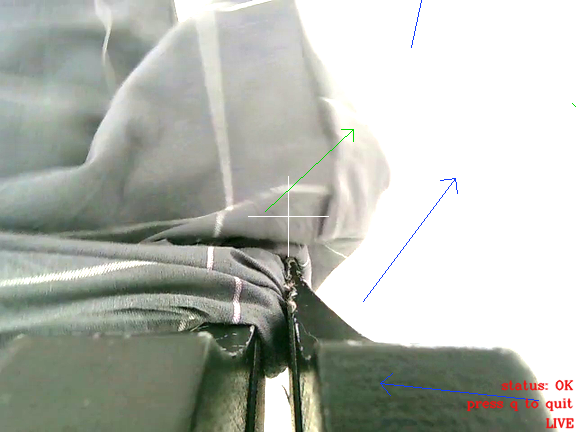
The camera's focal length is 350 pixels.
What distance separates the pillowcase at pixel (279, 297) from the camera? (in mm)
The pillowcase at pixel (279, 297) sits about 104 mm away.

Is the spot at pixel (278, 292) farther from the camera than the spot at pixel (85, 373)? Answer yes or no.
Yes.

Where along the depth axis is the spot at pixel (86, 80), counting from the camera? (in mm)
Somewhere near 228 mm.

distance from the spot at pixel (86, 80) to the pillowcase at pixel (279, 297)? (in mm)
It comes to 212 mm.

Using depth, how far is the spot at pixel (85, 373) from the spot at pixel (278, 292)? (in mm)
Around 77 mm, point to point.

